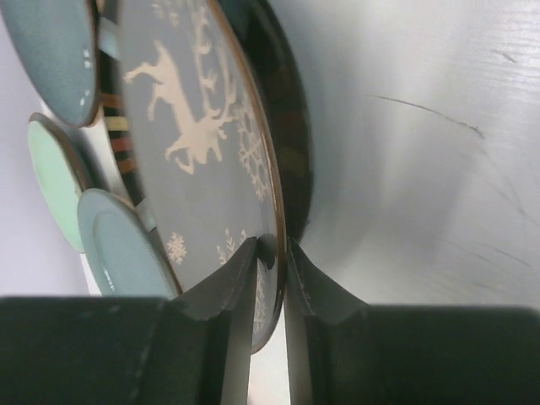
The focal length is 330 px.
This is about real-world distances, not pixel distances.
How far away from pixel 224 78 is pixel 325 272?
13.1cm

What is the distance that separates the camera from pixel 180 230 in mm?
253

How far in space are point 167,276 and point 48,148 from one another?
327mm

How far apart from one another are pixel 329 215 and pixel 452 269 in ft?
0.229

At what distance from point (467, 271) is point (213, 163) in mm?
143

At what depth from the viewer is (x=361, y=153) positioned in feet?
0.552

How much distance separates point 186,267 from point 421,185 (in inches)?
7.12

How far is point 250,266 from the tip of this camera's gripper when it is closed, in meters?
0.042

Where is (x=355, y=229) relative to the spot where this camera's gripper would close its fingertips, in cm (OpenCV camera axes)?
(4.9, -0.5, 3.7)

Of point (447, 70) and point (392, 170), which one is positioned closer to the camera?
point (447, 70)

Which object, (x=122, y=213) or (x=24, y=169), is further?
(x=24, y=169)

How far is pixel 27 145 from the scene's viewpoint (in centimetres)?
55.6

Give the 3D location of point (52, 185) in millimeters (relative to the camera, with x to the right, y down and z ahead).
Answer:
(-350, -35, 522)

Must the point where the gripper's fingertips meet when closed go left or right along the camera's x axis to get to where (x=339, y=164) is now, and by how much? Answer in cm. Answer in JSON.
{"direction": "right", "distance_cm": 3.9}

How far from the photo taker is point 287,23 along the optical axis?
0.171 meters

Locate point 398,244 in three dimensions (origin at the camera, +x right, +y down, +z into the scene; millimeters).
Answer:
(67, 19, 171)

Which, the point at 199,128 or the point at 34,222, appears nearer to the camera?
the point at 199,128

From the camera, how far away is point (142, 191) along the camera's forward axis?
0.286 m

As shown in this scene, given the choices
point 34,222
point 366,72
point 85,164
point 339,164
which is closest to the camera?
point 366,72

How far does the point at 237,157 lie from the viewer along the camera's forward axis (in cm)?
16.8

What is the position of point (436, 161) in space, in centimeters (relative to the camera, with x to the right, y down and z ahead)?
(7.4, -2.0, 14.5)

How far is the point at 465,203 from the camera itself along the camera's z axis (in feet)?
0.469

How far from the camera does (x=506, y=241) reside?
0.450 ft

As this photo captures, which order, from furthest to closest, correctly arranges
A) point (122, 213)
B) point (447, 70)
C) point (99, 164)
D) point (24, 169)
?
point (24, 169) → point (99, 164) → point (122, 213) → point (447, 70)

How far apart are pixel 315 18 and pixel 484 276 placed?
0.475 ft

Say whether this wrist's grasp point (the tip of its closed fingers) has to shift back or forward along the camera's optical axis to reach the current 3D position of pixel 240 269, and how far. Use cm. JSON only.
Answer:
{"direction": "back", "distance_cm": 4.7}

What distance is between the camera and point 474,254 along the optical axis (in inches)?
5.81
